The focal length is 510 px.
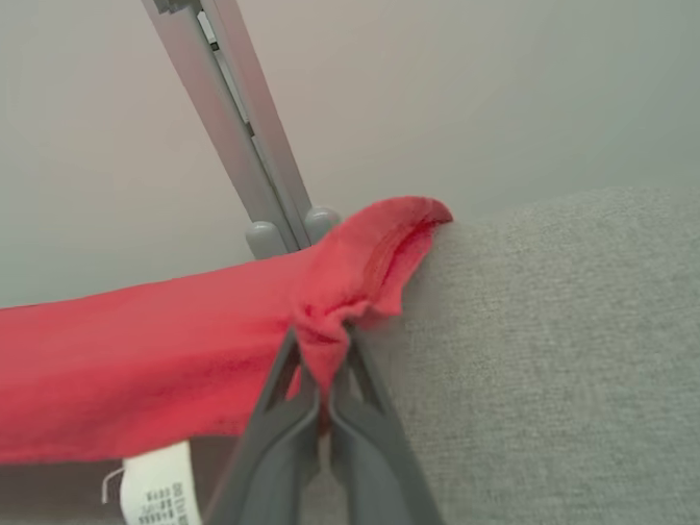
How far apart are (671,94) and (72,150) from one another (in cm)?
58.7

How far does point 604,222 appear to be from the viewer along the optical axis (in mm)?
236

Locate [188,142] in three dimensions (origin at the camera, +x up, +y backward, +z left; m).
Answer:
(0.124, -0.529, 0.167)

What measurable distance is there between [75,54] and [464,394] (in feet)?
1.600

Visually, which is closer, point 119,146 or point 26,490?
point 26,490

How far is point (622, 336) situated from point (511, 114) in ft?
1.234

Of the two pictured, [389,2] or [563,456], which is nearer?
[563,456]

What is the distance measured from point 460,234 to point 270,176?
34.2 cm

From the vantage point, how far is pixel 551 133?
52.1 centimetres

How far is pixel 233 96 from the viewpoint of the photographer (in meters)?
0.511

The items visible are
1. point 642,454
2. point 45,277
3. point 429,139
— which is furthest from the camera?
point 45,277

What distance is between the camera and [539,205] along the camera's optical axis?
0.868 ft

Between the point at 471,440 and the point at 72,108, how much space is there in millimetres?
515

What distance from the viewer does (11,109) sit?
0.505 metres

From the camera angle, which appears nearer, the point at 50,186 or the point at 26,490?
the point at 26,490

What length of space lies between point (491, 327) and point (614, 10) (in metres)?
0.389

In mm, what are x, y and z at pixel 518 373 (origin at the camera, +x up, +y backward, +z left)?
(-37, -175, -56)

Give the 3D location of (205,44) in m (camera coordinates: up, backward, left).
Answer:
(0.202, -0.480, 0.133)

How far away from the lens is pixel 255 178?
0.558 metres

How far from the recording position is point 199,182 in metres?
0.557

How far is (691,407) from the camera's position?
0.494ft

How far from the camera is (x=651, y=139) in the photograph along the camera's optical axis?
52.2 centimetres

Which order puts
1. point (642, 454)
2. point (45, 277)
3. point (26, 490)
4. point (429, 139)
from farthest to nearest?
point (45, 277) → point (429, 139) → point (26, 490) → point (642, 454)
